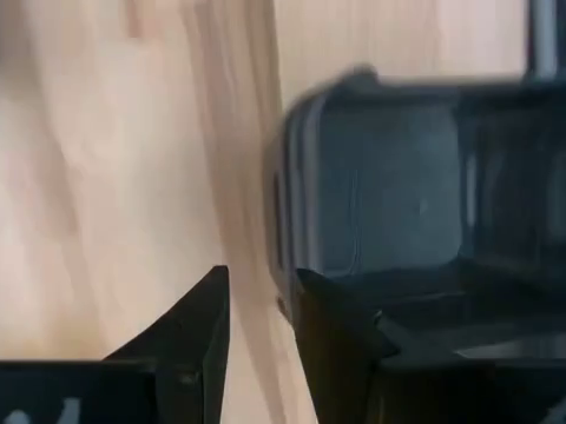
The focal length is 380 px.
Give me the side offset to the dark grey basket seen at column 408, row 177, measured from the fingertips. Measure in cm. Answer in a sentence. -> My estimate is 13.0 centimeters right.
Along the gripper's pointing direction, how far is the fingertip plane from the dark grey basket seen at column 408, row 177? Measure in cm. Tell me briefly. -> Still 19.3 centimeters.
